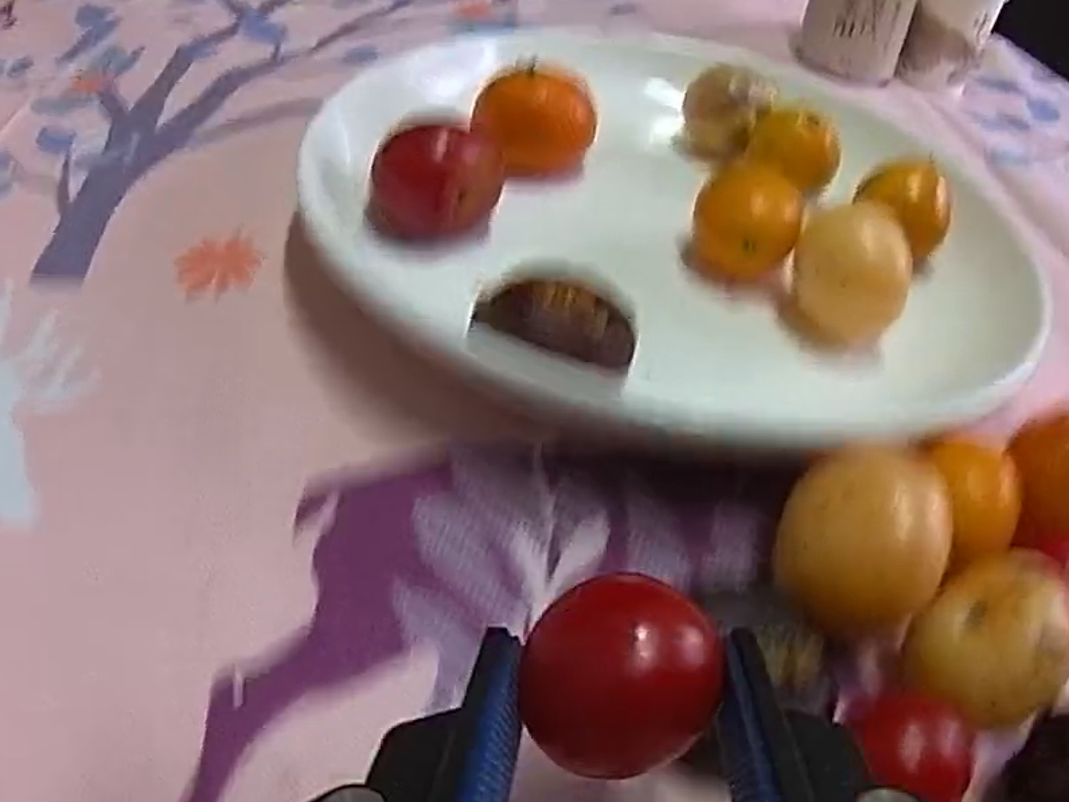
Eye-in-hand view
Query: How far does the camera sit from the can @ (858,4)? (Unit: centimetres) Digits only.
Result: 42.8
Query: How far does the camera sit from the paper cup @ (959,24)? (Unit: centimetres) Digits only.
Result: 44.6
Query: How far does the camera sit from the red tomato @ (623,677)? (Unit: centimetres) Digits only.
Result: 11.0
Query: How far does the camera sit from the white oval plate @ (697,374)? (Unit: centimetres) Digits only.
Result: 23.1
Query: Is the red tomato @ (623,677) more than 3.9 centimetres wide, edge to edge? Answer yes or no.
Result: No.
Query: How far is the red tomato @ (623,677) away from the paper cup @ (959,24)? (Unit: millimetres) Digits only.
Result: 504
